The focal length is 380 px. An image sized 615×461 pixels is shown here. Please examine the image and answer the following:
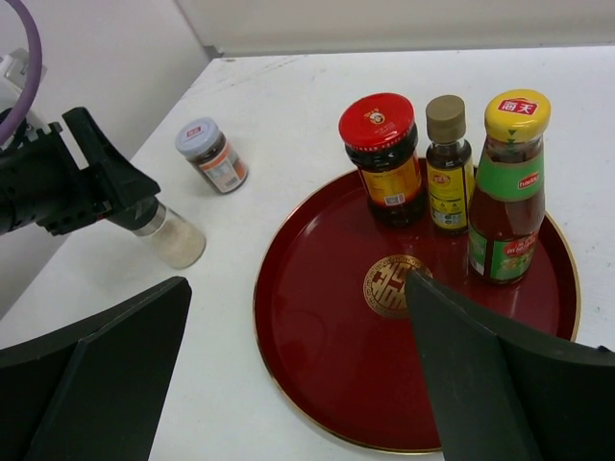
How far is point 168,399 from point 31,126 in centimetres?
29.8

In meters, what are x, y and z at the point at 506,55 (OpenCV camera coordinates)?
(0.267, -0.241, 0.504)

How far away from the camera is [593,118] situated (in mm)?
408

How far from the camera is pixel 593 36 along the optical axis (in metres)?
0.486

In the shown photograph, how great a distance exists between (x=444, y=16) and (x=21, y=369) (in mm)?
655

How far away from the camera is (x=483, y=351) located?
0.082 m

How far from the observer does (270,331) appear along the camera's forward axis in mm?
399

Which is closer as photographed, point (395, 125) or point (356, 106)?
point (395, 125)

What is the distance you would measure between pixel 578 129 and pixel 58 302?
0.720 meters

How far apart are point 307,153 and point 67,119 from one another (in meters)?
0.296

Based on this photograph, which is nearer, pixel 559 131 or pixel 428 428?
pixel 428 428

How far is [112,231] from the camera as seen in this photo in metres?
0.602

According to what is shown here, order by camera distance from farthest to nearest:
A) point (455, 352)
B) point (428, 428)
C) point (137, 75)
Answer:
point (137, 75) > point (428, 428) > point (455, 352)

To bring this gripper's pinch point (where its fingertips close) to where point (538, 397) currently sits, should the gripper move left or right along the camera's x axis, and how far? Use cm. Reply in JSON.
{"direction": "right", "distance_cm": 4.3}

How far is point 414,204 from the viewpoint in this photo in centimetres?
38.7

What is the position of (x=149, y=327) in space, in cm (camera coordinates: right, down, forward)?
(-4.8, 2.8, 11.3)

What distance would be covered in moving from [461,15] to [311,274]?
0.442m

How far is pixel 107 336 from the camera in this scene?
0.295ft

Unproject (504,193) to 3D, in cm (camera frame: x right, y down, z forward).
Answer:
(12.8, -2.6, 24.6)

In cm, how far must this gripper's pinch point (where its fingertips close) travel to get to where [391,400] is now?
23.0

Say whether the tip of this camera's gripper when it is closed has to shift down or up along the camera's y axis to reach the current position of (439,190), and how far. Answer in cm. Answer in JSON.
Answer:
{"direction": "up", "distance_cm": 5.8}

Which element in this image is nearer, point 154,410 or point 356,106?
point 154,410

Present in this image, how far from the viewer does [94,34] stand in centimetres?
66.8

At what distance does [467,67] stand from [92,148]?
0.477 meters

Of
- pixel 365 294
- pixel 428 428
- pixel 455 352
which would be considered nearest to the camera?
pixel 455 352

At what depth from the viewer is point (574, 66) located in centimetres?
45.5

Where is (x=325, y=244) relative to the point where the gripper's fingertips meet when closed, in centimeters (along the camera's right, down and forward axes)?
(2.4, -0.7, 29.0)
